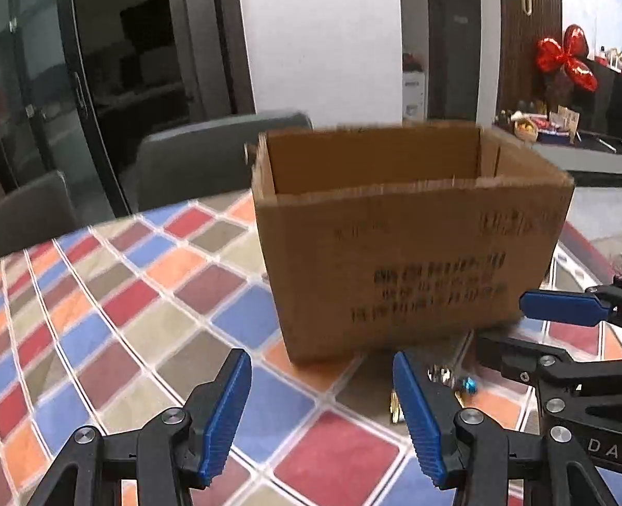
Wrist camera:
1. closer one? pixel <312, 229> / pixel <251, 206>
Pixel <312, 229>.
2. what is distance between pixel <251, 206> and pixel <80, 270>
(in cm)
30.1 centimeters.
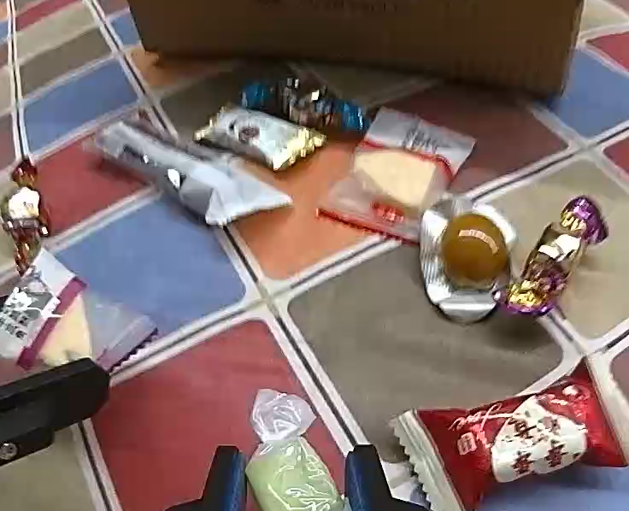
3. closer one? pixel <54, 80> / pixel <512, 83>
Pixel <512, 83>.
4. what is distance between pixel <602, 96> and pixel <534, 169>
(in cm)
7.7 centimeters.
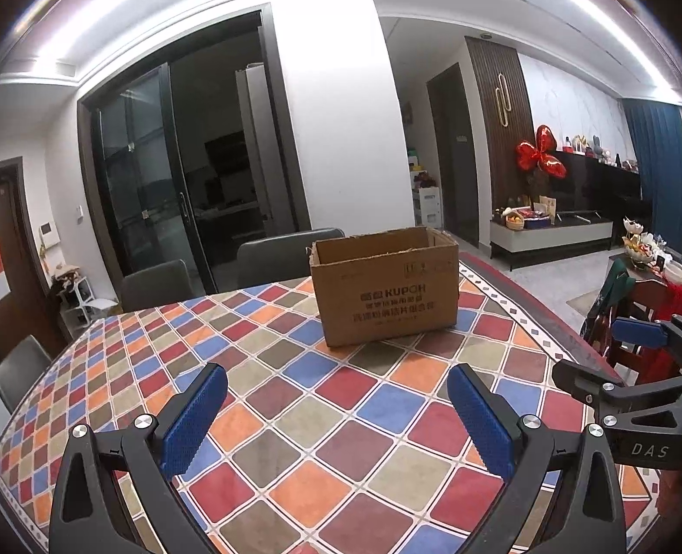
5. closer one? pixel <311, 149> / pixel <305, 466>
Pixel <305, 466>.
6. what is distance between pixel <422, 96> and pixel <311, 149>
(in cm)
280.0 centimeters.
